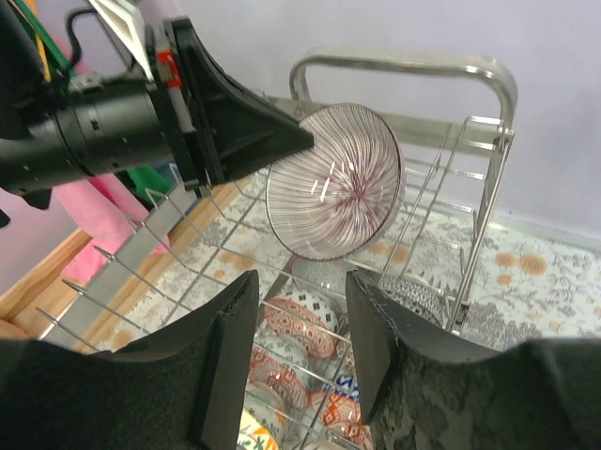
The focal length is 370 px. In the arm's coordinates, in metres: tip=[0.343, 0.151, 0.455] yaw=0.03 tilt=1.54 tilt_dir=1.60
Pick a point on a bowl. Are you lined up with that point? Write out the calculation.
Bowl: pixel (334, 192)
Spot straight below the gripper: (372, 442)
Gap right in the picture ≈ 0.007 m (measured parallel to the ground, though from here the point appears left of the landing spot)
Gap up in the picture ≈ 0.133 m
Picture right, in the arm's axes = (cos(yaw), sin(yaw)) = (cos(0.03), sin(0.03)) = (1.000, 0.030)
Picture up, in the arm's axes = (-sin(yaw), cos(yaw)) = (-0.030, 1.000)
Move = gap right × picture right + gap up × picture up = 0.007 × (1.000, 0.030) + 0.133 × (-0.030, 1.000) = (0.003, 0.133) m
New position = tip + move = (0.343, 0.151) + (0.003, 0.133) = (0.346, 0.284) m
Length of the move = √(0.003² + 0.133²) = 0.133 m
Lined up (within 0.02 m)? 0.133 ≥ 0.02, so no
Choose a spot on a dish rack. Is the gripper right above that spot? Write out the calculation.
Dish rack: pixel (433, 144)
Spot straight below the gripper: (372, 442)
Gap right in the picture ≈ 0.096 m
Gap up in the picture ≈ 0.180 m
Picture right, in the arm's axes = (cos(yaw), sin(yaw)) = (cos(0.03), sin(0.03)) = (1.000, 0.030)
Picture up, in the arm's axes = (-sin(yaw), cos(yaw)) = (-0.030, 1.000)
Move = gap right × picture right + gap up × picture up = 0.096 × (1.000, 0.030) + 0.180 × (-0.030, 1.000) = (0.091, 0.183) m
New position = tip + move = (0.343, 0.151) + (0.091, 0.183) = (0.434, 0.334) m
Length of the move = √(0.091² + 0.183²) = 0.204 m
Lined up (within 0.02 m)? 0.204 ≥ 0.02, so no
